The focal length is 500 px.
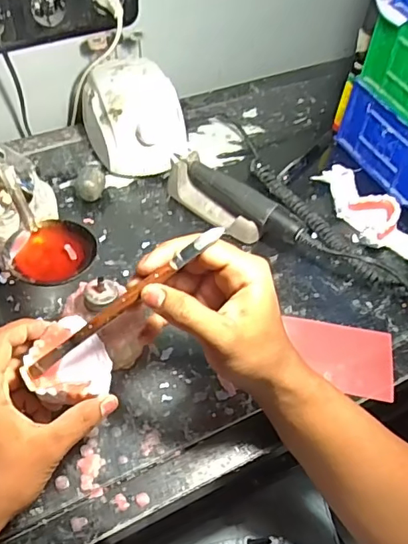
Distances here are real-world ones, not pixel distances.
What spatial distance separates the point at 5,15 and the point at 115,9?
118 millimetres

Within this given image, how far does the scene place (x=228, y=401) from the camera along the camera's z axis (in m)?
0.438

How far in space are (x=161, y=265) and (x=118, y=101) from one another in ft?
1.009

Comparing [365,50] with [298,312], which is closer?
[298,312]

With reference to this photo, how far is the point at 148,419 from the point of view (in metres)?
0.419

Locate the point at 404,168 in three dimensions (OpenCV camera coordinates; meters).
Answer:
(0.232, -0.116, 0.611)

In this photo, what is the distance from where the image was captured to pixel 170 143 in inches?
23.98

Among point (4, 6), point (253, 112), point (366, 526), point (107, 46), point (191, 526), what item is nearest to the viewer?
point (366, 526)

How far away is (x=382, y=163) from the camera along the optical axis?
0.638 metres

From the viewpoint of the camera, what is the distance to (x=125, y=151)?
23.25 inches

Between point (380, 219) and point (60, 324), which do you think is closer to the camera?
point (60, 324)

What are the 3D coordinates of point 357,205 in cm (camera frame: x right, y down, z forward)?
(17.4, -7.2, 59.3)

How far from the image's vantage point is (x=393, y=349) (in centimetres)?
49.1

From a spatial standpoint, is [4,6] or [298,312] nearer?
[298,312]

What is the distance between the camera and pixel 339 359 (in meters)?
0.472

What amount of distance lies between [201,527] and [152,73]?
0.516m

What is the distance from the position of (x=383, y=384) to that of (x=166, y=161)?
13.59 inches

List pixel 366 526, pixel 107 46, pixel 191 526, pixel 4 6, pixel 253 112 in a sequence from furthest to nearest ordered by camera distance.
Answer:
pixel 253 112 → pixel 107 46 → pixel 4 6 → pixel 191 526 → pixel 366 526

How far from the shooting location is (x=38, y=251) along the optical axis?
1.333 ft

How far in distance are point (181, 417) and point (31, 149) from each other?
1.325ft

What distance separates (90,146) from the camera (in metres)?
0.649

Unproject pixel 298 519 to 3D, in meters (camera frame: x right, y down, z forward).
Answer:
(0.104, 0.272, 0.523)

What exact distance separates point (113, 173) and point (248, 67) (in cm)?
36.1
